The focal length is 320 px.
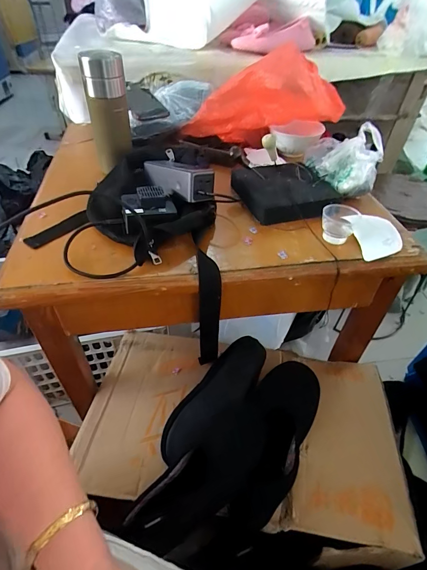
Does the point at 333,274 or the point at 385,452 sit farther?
the point at 385,452

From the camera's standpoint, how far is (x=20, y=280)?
419 millimetres

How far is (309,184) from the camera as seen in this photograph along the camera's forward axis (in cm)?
56.9

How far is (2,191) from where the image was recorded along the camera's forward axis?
1488mm

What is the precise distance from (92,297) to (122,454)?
28.8cm

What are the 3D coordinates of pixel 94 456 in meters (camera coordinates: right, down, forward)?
(-0.195, 0.280, 0.530)

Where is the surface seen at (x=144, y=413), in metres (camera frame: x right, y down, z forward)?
(-0.124, 0.231, 0.584)

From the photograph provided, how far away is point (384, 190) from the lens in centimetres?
94.0

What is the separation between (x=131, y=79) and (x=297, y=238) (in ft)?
2.03

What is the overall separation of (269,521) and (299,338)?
0.62m

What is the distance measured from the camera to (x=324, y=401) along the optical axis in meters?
0.58

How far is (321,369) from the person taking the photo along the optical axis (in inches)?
25.52

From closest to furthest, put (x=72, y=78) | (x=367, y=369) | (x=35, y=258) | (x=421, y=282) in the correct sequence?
(x=35, y=258)
(x=367, y=369)
(x=72, y=78)
(x=421, y=282)

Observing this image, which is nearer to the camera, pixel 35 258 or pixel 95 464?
pixel 35 258

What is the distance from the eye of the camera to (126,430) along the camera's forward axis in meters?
0.56

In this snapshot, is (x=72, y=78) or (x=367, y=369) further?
(x=72, y=78)

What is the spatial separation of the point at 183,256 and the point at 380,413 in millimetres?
466

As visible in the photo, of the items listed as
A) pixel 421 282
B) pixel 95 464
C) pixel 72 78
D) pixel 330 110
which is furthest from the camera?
pixel 421 282

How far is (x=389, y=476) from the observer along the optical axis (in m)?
0.51

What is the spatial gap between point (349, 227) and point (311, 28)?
2.237 ft

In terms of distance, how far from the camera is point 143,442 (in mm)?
550

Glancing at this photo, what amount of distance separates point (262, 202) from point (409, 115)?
2.776ft

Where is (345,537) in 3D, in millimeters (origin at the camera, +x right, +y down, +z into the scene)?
(197, 376, 482)
